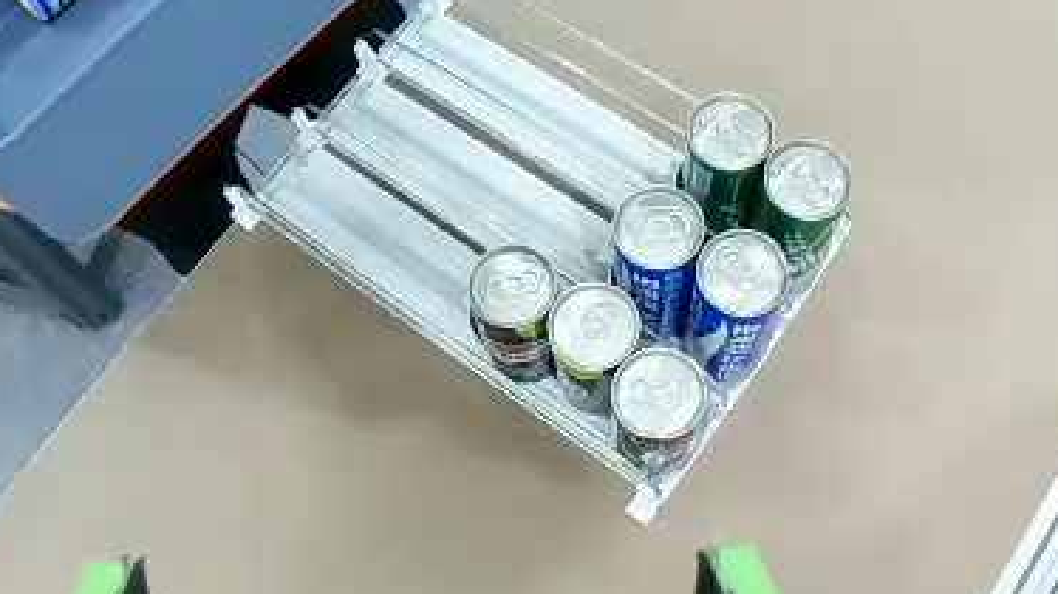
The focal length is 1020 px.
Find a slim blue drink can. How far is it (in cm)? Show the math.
Pixel: (745, 275)
Opposite edges: (695, 301), (780, 311)
Apparent span = sqrt((780 - 695)**2 + (311 - 301)**2) = 86 px
Actual span ~ 4.7 cm
Distance = focal length * actual span / apparent span = 1020 * 4.7 / 86 = 55.7 cm
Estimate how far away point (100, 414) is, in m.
0.724
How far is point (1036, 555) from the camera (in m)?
0.680
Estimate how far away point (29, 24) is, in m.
0.591
